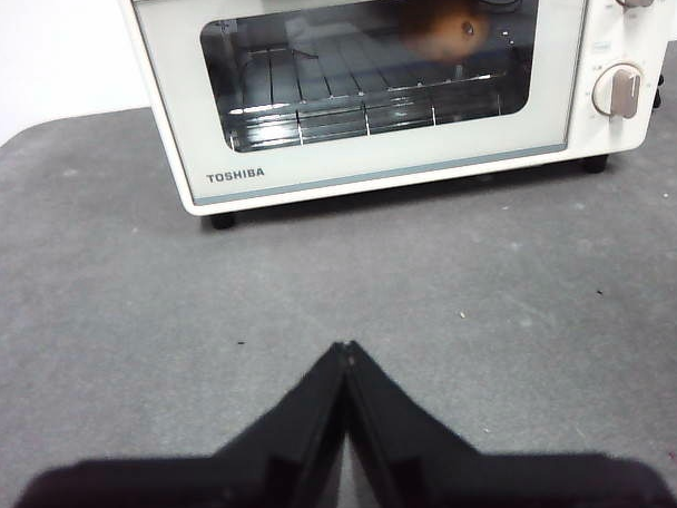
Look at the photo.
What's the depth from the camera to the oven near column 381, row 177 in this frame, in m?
Approximately 0.381m
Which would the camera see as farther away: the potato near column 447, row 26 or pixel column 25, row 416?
The potato near column 447, row 26
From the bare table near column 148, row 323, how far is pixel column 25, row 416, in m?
Approximately 0.082m
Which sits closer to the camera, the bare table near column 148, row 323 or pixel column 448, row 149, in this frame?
The bare table near column 148, row 323
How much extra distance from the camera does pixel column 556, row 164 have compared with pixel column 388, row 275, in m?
Approximately 0.107m
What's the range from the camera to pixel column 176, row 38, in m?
Approximately 0.320m
